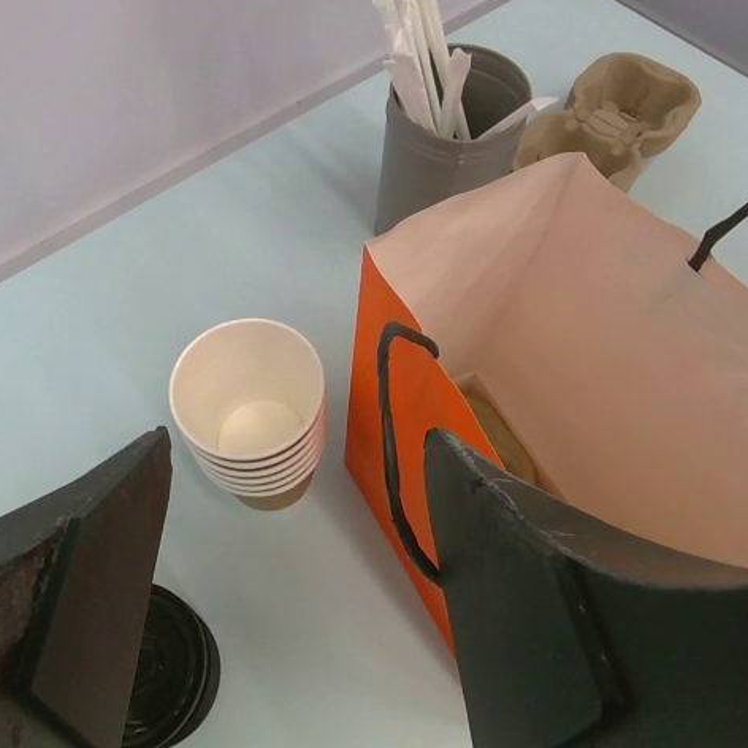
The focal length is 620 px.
1. To center the gripper on the cup seen at x=249, y=403, go left or right?
Left
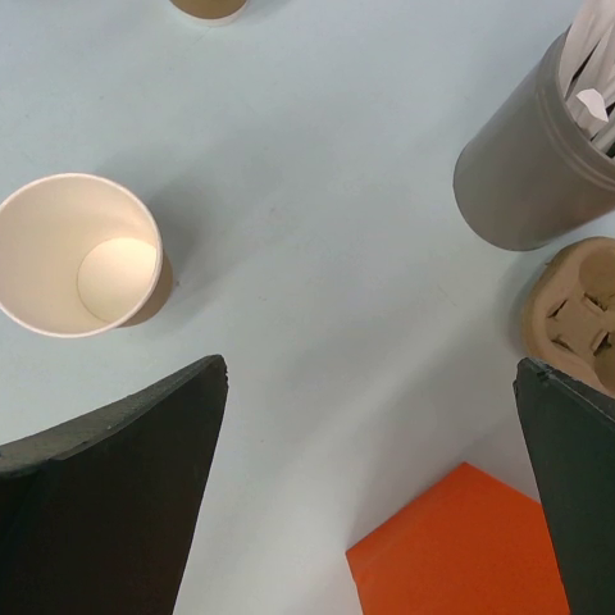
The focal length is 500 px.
2. To center the gripper on the tan paper cup seen at x=73, y=256, go left or right?
Left
